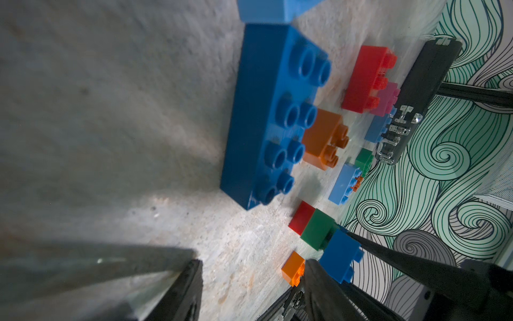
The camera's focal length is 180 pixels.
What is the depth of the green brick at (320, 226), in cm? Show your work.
True size ≈ 3.3 cm
Edge pixels: (310, 246), (327, 215)
Apparent size = √((327 - 310)² + (246 - 215)²) = 35 px
Depth = focal length · true size / apparent size = 180 · 3.3 / 35 = 17.0 cm
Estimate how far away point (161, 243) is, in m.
0.075
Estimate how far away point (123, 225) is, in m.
0.059
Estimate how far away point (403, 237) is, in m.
0.667
